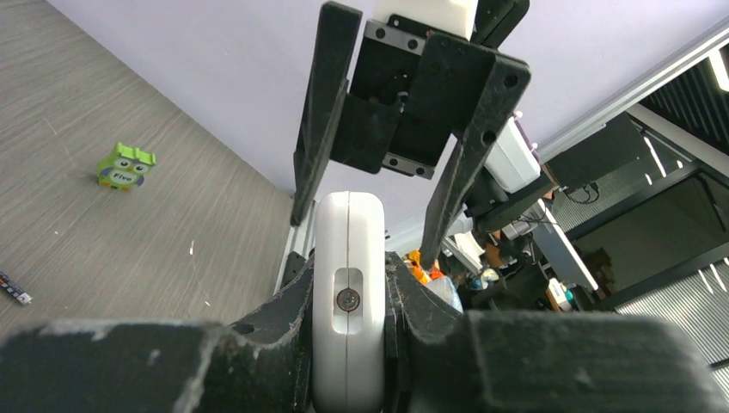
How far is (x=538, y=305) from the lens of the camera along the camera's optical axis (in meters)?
2.80

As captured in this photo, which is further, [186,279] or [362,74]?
[186,279]

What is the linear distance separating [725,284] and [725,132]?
5.356 feet

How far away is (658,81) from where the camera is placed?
0.72 metres

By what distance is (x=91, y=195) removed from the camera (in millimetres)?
478

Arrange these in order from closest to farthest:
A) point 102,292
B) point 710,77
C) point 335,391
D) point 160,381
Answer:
point 160,381 < point 335,391 < point 102,292 < point 710,77

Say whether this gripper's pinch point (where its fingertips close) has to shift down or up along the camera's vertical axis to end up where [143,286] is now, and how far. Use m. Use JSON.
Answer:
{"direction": "down", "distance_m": 0.080}

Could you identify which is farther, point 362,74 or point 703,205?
point 703,205

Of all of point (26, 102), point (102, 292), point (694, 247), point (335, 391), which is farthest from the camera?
point (694, 247)

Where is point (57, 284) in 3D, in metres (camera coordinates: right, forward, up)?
(-0.327, 0.390, -0.082)

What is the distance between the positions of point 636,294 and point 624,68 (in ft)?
11.50

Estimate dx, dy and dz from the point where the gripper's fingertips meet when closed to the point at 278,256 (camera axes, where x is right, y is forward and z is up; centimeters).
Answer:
(-15.6, 54.4, -7.4)

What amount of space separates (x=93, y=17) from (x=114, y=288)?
0.52 metres

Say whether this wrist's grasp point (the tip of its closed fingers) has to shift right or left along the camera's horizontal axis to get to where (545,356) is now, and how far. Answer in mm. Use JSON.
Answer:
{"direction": "right", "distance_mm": 21}

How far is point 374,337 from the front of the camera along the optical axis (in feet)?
0.27

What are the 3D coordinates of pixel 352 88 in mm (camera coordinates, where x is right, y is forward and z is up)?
(-7, 241, 77)

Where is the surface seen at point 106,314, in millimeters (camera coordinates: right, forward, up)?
(-288, 410, -119)

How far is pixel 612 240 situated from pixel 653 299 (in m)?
0.89

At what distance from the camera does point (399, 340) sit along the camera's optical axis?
8.8 centimetres

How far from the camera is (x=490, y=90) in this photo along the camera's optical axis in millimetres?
204

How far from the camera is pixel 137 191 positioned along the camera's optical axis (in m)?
0.53

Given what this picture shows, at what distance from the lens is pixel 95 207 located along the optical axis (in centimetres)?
47.2

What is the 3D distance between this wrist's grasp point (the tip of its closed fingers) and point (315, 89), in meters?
0.10

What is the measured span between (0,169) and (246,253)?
0.33 meters

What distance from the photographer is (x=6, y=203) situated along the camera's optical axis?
0.40 metres

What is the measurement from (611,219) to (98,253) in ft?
16.36

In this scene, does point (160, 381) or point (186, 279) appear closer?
point (160, 381)
